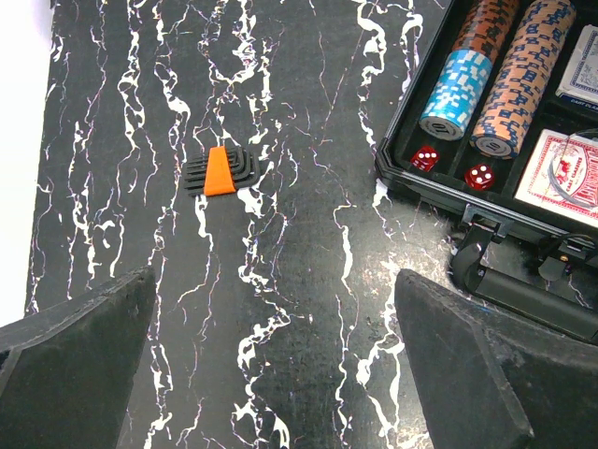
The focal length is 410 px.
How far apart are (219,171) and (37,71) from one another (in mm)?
299

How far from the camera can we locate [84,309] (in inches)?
3.83

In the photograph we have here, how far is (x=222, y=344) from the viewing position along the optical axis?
373 millimetres

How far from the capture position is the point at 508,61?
0.352 m

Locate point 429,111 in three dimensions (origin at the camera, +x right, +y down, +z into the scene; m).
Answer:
(0.110, -0.095, 0.348)

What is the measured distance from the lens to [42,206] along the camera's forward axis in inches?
17.43

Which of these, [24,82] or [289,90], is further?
[24,82]

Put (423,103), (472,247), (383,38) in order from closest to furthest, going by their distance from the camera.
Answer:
(472,247), (423,103), (383,38)

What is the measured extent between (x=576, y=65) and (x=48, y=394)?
426mm

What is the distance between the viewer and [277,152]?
41.0 centimetres

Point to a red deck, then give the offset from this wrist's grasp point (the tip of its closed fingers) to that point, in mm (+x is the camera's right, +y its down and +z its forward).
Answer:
(590, 182), offset (237, -51, 174)

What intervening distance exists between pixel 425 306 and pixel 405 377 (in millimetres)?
251

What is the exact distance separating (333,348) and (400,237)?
0.382 ft

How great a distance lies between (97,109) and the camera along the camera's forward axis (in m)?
0.461

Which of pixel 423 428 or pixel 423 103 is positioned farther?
pixel 423 103

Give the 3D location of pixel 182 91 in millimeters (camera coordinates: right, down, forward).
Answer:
(-131, -149, 447)

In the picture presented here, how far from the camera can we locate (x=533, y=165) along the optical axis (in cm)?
33.7

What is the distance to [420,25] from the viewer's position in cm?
41.7
